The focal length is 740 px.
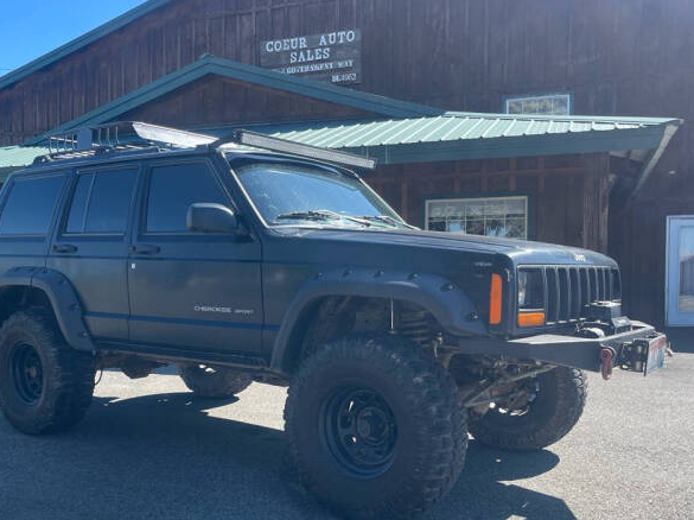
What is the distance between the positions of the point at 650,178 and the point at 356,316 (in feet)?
41.2

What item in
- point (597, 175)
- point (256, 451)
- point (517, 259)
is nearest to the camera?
point (517, 259)

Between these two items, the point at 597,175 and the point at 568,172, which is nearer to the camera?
the point at 597,175

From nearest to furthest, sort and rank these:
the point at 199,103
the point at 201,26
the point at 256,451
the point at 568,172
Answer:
1. the point at 256,451
2. the point at 568,172
3. the point at 199,103
4. the point at 201,26

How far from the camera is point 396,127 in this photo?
12250mm

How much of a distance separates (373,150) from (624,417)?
18.0ft

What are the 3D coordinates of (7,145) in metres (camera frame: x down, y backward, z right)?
(-3.07, -19.62, -9.09)

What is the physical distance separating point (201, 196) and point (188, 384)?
2.86 m

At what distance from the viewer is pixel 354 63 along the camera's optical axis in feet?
55.9

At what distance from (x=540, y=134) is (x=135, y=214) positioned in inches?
248

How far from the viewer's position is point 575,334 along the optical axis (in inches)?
166

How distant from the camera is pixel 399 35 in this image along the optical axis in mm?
16628

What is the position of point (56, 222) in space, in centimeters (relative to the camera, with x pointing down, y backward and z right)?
(-30, -575, -229)

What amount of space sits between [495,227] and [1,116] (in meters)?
14.1

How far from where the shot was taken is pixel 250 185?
478 cm

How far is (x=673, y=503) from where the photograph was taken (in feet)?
14.3

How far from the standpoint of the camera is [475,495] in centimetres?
448

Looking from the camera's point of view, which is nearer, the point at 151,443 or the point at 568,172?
the point at 151,443

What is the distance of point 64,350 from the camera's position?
18.2ft

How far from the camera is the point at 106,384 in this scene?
27.7 ft

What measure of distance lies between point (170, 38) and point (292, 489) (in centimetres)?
1649

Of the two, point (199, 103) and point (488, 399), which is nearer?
point (488, 399)

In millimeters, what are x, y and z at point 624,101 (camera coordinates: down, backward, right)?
(-3122, -15184, 5481)
